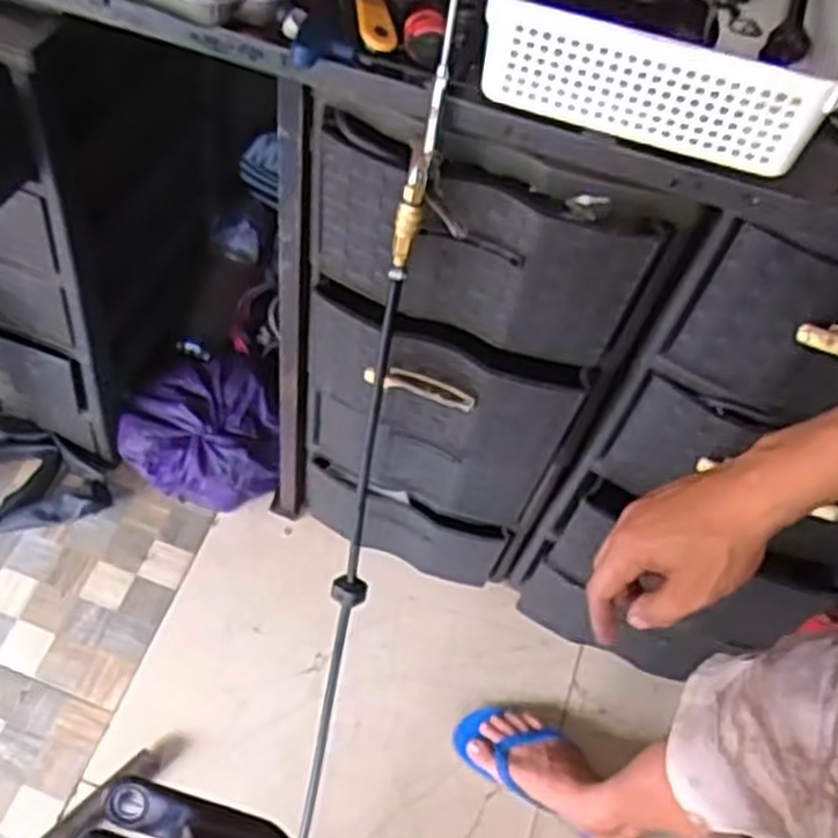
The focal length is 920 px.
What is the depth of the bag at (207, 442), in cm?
147.6
